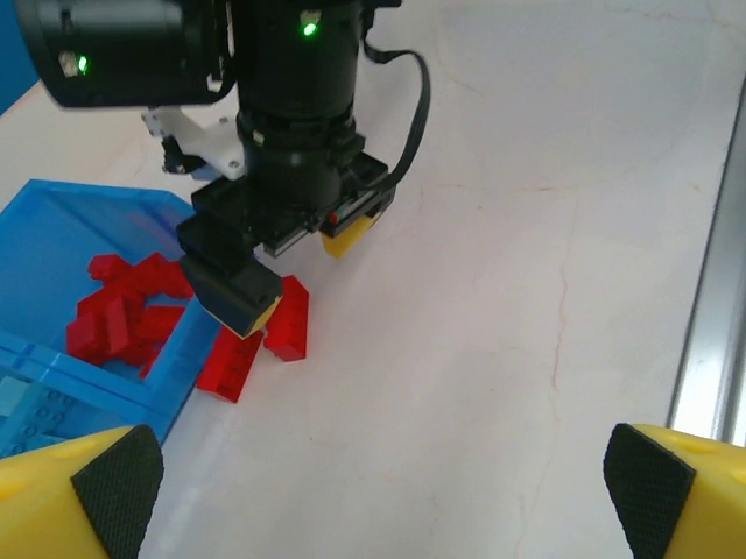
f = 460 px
How far ahead of your fingertips is the aluminium rail at (711,292), counting only the way the gripper faces in meters? Leave out the unit. 0.199
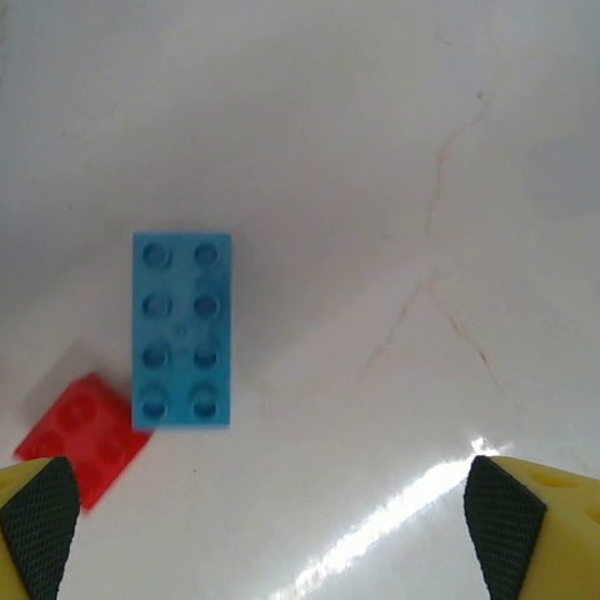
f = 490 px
How far ahead of your fingertips is the red brick at (84,435), counting only the way the gripper faces in meters? Leave out the unit. 0.052
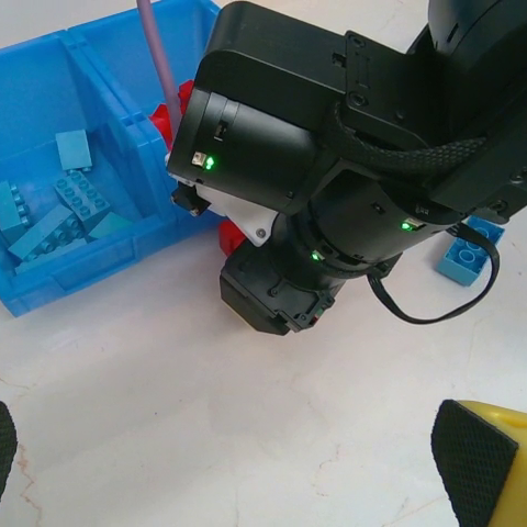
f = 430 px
How far ahead of your fingertips is the light blue bricks at (48,220), counting only the way the gripper faces in meters? Leave out the unit. 0.298
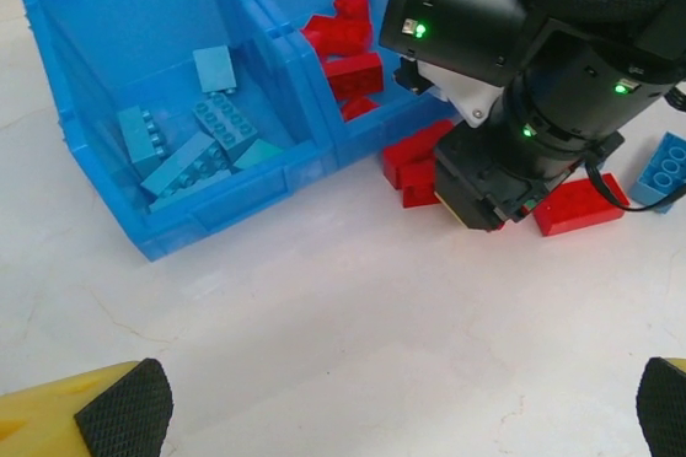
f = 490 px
How far ahead of your fingertips is the tray at (86,7), counting only the way the gripper faces in meters? Leave out the unit. 0.362
